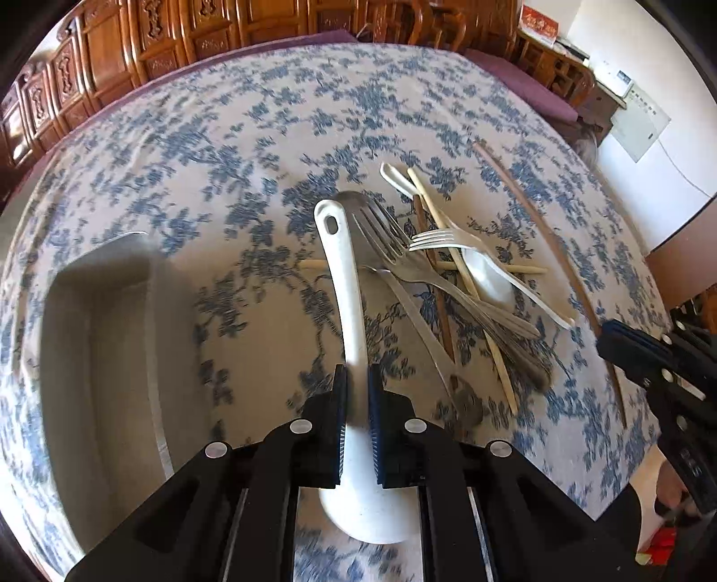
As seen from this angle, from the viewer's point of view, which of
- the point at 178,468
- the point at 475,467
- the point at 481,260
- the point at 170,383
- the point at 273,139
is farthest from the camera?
the point at 273,139

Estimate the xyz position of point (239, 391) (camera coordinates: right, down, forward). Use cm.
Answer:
(-6.9, 5.1, 14.6)

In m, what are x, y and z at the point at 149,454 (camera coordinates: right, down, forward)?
(-0.136, 0.098, 0.121)

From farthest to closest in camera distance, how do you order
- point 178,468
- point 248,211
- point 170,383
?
point 248,211, point 170,383, point 178,468

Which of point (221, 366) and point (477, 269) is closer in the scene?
point (221, 366)

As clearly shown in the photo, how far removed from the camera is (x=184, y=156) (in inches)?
8.46

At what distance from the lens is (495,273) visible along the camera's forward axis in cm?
16.8

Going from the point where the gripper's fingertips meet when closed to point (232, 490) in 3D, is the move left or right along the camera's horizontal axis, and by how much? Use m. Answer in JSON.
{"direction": "left", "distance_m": 0.033}

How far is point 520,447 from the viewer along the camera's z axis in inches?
5.61

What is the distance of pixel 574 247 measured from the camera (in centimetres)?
20.9

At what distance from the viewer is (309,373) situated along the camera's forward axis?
0.153 m

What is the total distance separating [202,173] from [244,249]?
11.0 centimetres

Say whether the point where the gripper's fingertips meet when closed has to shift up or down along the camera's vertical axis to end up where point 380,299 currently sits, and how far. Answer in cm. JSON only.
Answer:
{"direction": "up", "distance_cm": 3.8}

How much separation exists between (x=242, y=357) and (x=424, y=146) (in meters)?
0.246

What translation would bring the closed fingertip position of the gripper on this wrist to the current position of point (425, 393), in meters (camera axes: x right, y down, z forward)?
(0.040, 0.018, 0.023)

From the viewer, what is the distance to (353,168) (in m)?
0.214

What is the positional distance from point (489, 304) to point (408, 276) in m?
0.058

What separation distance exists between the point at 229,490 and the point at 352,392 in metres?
0.066

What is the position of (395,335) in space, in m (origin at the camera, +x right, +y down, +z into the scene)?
(0.023, 0.018, 0.165)

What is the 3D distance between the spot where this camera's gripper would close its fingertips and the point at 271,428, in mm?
61

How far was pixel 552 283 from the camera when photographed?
19.0cm

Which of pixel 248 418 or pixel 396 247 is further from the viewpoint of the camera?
pixel 396 247

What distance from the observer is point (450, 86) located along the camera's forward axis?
312 mm

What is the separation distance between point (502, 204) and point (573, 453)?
0.222m

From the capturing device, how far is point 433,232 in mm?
172

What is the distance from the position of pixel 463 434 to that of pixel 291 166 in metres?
0.242

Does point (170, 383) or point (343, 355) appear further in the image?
point (343, 355)
